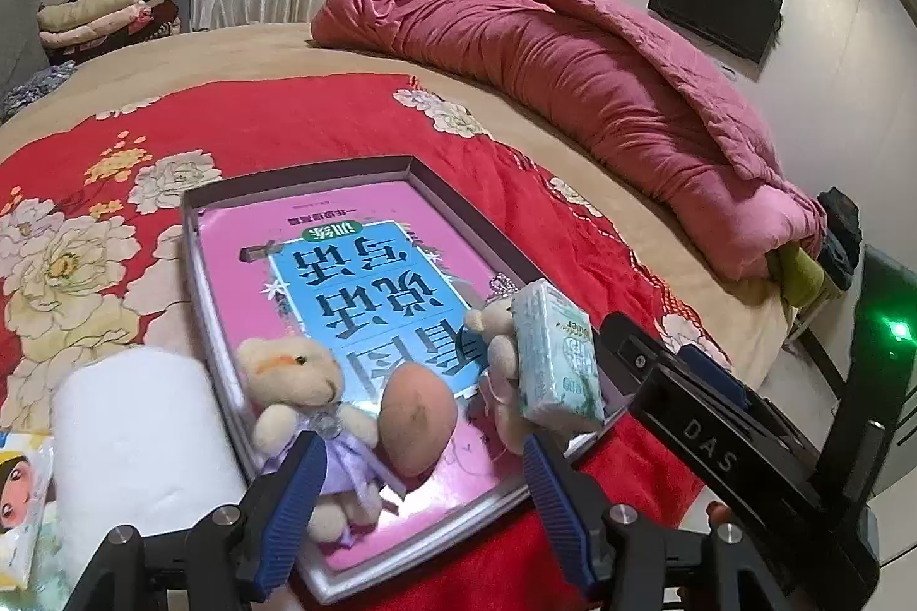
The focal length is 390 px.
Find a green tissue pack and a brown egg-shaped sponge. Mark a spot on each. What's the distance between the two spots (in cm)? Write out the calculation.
Green tissue pack: at (555, 363), depth ≈ 17.8 cm
Brown egg-shaped sponge: at (416, 420), depth ≈ 17.3 cm
Gap in the image plane ≈ 7.1 cm
Depth gap = 17.8 − 17.3 = 0.5 cm
Distance = √(gap in the image plane² + depth gap²) = √(7.1² + 0.5²) = 7.1 cm
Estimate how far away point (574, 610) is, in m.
0.15
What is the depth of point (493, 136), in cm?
53.5
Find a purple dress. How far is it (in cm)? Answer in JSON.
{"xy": [346, 465], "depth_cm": 15.5}
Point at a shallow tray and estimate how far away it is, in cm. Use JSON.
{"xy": [464, 215], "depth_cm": 32.3}
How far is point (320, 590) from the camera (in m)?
0.12
